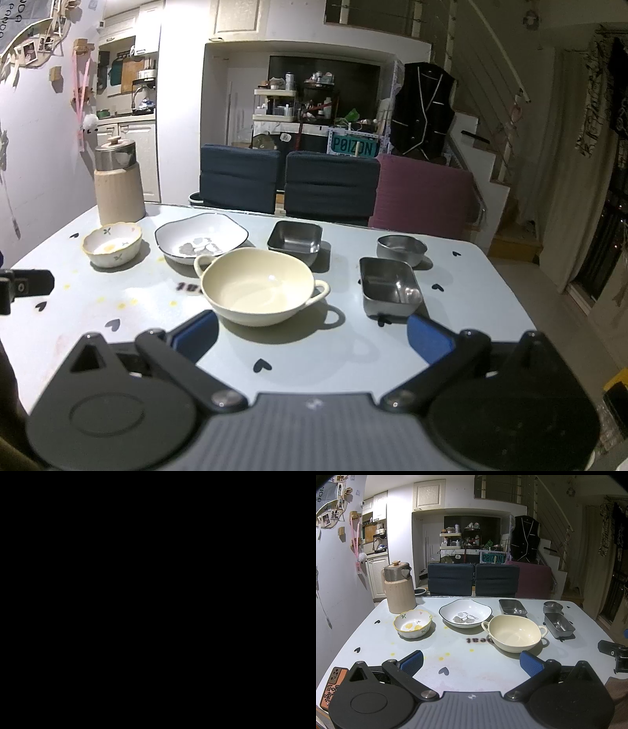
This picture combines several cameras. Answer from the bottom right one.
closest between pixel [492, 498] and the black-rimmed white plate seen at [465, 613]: The black-rimmed white plate seen at [465, 613].
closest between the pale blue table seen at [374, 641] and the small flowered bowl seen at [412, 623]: The pale blue table.
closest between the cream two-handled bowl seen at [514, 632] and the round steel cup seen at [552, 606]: The cream two-handled bowl.
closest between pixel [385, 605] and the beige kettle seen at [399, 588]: The beige kettle seen at [399, 588].
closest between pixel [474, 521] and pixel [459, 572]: Pixel [459, 572].
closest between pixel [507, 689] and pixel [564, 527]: Pixel [507, 689].
